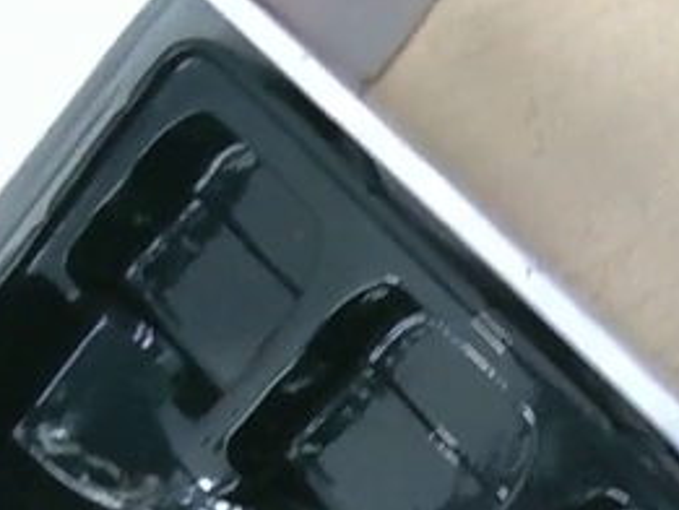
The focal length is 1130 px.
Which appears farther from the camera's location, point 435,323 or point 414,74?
point 414,74

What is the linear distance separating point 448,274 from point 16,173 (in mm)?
111

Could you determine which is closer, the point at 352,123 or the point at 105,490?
the point at 352,123

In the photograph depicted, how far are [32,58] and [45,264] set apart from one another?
48mm

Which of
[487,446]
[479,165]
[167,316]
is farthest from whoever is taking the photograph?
[479,165]

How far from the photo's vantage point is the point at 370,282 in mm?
227

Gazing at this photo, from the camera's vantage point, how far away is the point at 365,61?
0.291m

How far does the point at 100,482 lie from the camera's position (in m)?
0.258

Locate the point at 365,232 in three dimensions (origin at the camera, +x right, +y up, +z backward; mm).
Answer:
(6, 4, -227)

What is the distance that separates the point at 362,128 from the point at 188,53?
0.047m

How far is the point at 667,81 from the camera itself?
260 mm

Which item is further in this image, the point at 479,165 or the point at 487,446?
the point at 479,165

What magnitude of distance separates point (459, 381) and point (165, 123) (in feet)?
0.286

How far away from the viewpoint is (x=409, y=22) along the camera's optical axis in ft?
0.956

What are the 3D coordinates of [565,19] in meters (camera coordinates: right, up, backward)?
(0.055, 0.057, -0.277)

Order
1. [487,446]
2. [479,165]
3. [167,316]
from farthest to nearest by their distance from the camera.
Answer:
[479,165] → [167,316] → [487,446]

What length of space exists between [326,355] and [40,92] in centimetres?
9.5

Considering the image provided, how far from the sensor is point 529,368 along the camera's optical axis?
20.3cm

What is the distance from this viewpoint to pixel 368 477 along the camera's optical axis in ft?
0.741

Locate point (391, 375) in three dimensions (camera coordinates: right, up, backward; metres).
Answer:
(0.010, -0.024, -0.226)

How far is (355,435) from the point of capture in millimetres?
230

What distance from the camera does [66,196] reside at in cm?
26.7
